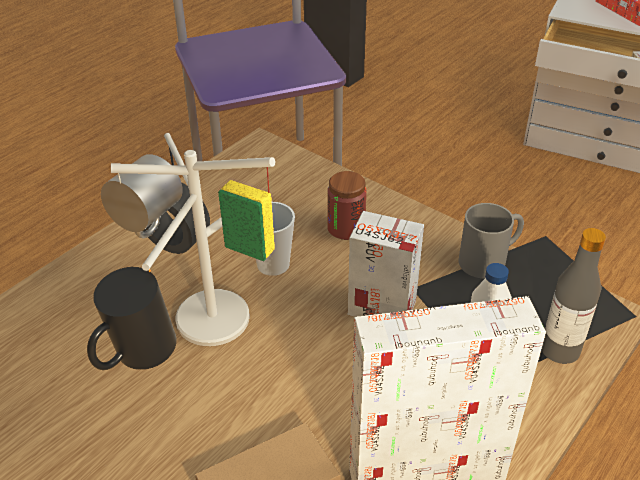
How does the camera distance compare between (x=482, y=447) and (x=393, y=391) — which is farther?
(x=482, y=447)

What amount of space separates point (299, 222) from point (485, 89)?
1.933 meters

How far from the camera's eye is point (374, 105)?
3077 mm

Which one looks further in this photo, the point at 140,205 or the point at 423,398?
the point at 140,205

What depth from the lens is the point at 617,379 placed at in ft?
6.798

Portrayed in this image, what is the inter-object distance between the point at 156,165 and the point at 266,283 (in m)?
0.344

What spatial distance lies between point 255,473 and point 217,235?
20.13 inches

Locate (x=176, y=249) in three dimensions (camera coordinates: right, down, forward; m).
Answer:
(-0.223, 0.015, 1.237)

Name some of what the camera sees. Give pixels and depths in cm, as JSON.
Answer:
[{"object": "sponge", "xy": [247, 220], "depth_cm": 103.6}]

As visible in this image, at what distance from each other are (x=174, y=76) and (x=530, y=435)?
250.7 cm

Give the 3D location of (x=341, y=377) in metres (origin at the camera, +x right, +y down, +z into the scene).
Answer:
(0.032, 0.204, 1.181)

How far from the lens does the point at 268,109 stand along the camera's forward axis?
3059mm

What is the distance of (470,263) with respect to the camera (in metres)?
1.326

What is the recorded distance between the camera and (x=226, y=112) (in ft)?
9.991

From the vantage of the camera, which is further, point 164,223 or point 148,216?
point 164,223

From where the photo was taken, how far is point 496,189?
2.677 meters

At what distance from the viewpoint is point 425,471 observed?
0.998m

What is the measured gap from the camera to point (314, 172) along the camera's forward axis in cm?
156.2
